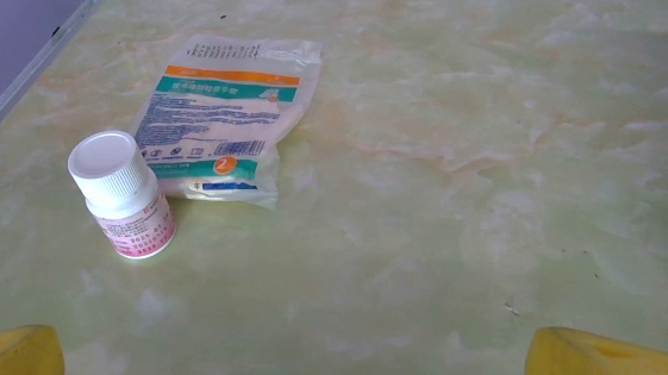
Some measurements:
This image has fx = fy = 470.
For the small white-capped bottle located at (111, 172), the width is 1.1 inches.
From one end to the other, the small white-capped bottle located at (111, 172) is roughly 2.2 inches.
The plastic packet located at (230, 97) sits 10.2 inches from the camera.
